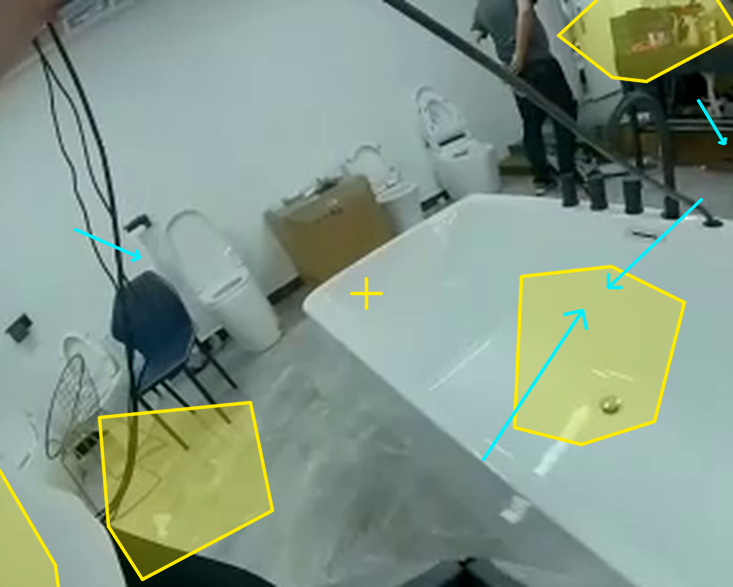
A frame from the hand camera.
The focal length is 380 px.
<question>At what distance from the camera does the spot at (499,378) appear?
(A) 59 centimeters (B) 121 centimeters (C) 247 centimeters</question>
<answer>B</answer>
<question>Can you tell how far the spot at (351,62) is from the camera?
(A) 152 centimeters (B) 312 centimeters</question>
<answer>B</answer>
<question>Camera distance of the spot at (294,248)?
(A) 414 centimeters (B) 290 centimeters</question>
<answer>B</answer>
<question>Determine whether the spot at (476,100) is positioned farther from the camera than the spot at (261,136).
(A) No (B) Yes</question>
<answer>B</answer>
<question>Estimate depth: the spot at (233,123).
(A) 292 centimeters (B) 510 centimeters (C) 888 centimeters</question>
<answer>A</answer>
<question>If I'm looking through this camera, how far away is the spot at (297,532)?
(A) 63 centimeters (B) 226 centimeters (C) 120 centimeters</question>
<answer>C</answer>
